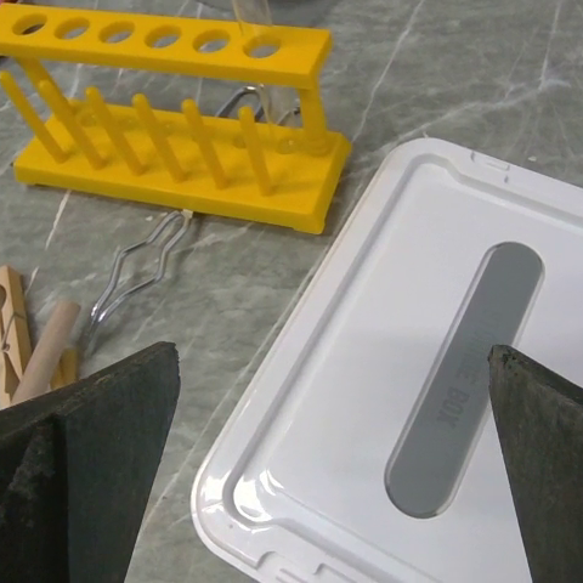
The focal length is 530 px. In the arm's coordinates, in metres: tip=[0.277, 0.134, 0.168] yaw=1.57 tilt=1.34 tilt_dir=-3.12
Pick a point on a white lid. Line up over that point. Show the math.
White lid: pixel (300, 519)
Where the gripper would land: (368, 449)
Gap right in the image ≈ -0.034 m
Gap up in the image ≈ -0.034 m
Image right, in the arm's axes = (cos(yaw), sin(yaw)) = (cos(1.57), sin(1.57)) = (0.001, 1.000)
Image up, in the arm's axes = (-sin(yaw), cos(yaw)) = (-1.000, 0.001)
Move = gap right × image right + gap up × image up = -0.034 × (0.001, 1.000) + (-0.034) × (-1.000, 0.001) = (0.034, -0.034) m
Goal = tip + move = (0.277, 0.134) + (0.034, -0.034) = (0.311, 0.100) m
Length of the move = √(0.034² + (-0.034)²) = 0.048 m
Lined up to begin with (within 0.02 m)? 0.048 ≥ 0.02, so no
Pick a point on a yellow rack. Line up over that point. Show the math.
Yellow rack: pixel (181, 158)
Where the gripper would land: (368, 449)
Gap right in the image ≈ -0.125 m
Gap up in the image ≈ 0.193 m
Image right, in the arm's axes = (cos(yaw), sin(yaw)) = (cos(1.57), sin(1.57)) = (0.001, 1.000)
Image up, in the arm's axes = (-sin(yaw), cos(yaw)) = (-1.000, 0.001)
Move = gap right × image right + gap up × image up = -0.125 × (0.001, 1.000) + 0.193 × (-1.000, 0.001) = (-0.193, -0.125) m
Goal = tip + move = (0.277, 0.134) + (-0.193, -0.125) = (0.084, 0.009) m
Length of the move = √((-0.193)² + (-0.125)²) = 0.230 m
Lined up to begin with (within 0.02 m)? 0.230 ≥ 0.02, so no
